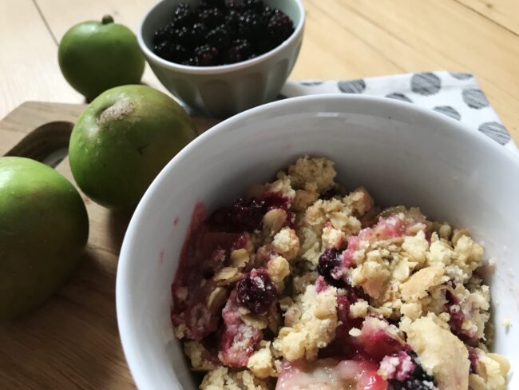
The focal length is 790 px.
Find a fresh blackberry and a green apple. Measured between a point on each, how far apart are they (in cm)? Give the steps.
Fresh blackberry: pixel (256, 292), depth ~ 39.7 cm
Green apple: pixel (126, 143), depth ~ 48.6 cm
Gap across the image ~ 11.4 cm
Depth gap = 48.6 - 39.7 = 8.9 cm
Distance = sqrt(gap across the image**2 + depth gap**2) = sqrt(11.4**2 + 8.9**2) = 14.5 cm
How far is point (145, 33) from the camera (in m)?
0.569
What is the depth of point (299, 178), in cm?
44.0
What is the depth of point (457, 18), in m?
0.628
